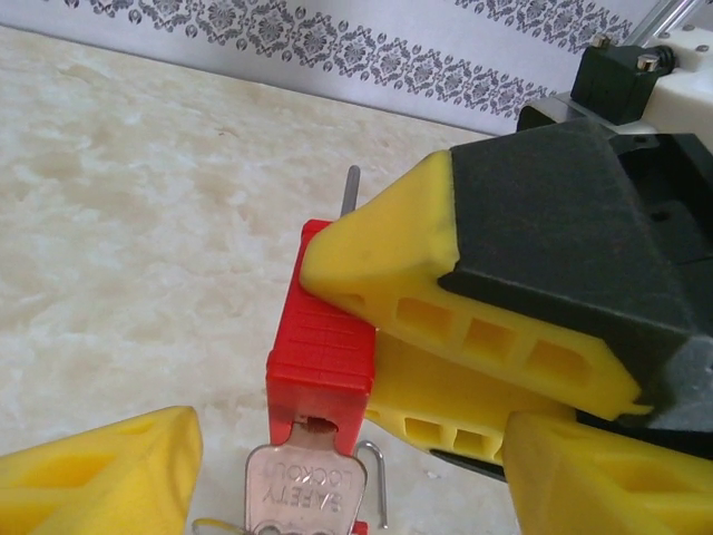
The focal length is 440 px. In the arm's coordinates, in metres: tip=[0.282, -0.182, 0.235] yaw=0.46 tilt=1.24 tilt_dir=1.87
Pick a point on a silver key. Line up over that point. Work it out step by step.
Silver key: at (305, 489)
Where the gripper would land: (352, 431)
Error right in the picture: about -0.003 m
Error up in the picture: about -0.009 m
Picture right, in the arm's axes = (cos(yaw), sin(yaw)) = (cos(0.46), sin(0.46)) = (0.896, 0.444)
Picture up, in the arm's axes = (-sin(yaw), cos(yaw)) = (-0.444, 0.896)
Move = error right * picture right + error up * picture up = -0.003 * (0.896, 0.444) + (-0.009) * (-0.444, 0.896) = (0.001, -0.009) m
Goal = tip + move = (0.282, -0.182) + (0.001, -0.009) = (0.283, -0.191) m
Length of the move = sqrt(0.001^2 + (-0.009)^2) = 0.009 m
Lined up before moving (within 0.02 m)? 0.009 < 0.02, so yes
